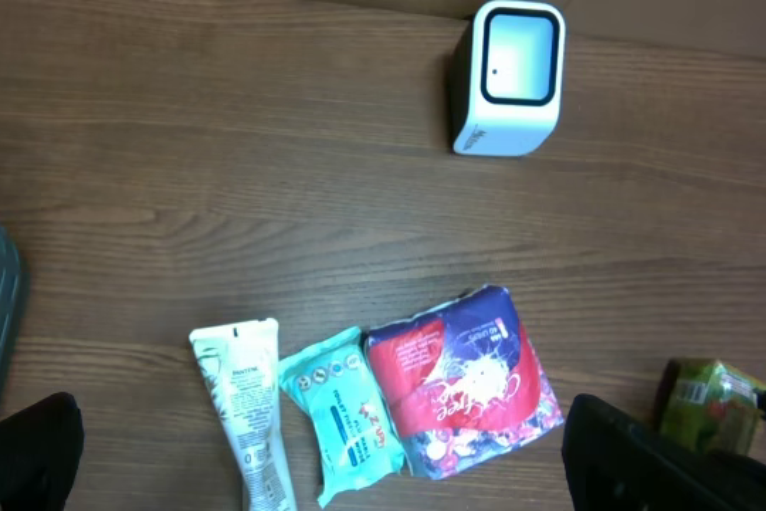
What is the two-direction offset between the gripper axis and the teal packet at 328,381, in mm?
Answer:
Right: 10 mm / down: 192 mm.
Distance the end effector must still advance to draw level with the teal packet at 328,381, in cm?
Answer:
23.1 cm.
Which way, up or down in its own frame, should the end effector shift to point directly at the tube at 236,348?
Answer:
Down.
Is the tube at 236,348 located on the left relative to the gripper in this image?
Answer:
Yes.
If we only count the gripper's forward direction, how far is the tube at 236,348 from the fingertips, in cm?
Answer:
24.1 cm.
